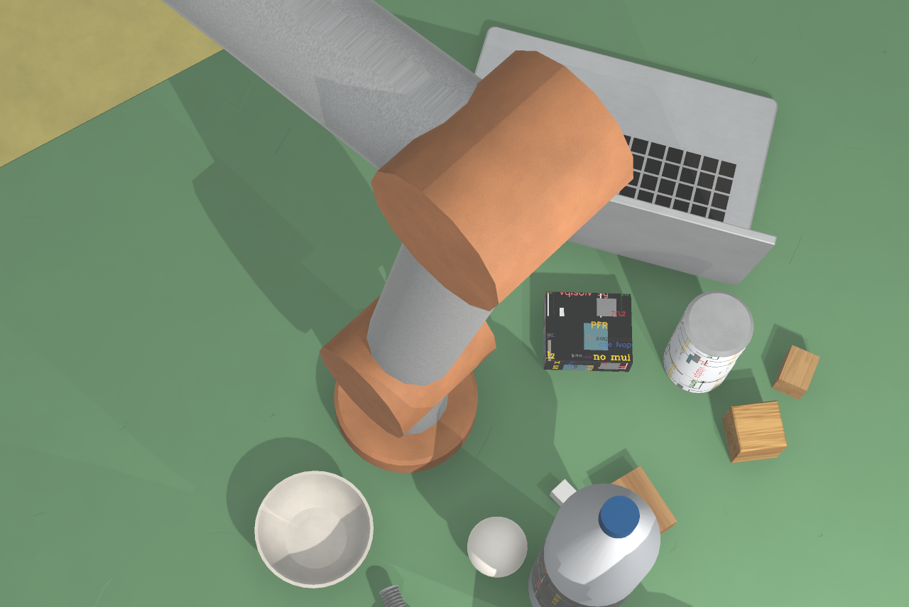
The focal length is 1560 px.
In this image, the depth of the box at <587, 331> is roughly 1.54 m.
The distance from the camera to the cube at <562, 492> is 1.50 m.
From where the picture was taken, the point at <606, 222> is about 1.48 m away.
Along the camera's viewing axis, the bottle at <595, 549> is 1.22 m out.
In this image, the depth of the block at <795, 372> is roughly 1.54 m.
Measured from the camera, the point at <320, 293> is 1.58 m away.
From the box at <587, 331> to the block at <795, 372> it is 0.21 m.
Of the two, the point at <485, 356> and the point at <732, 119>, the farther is the point at <732, 119>.
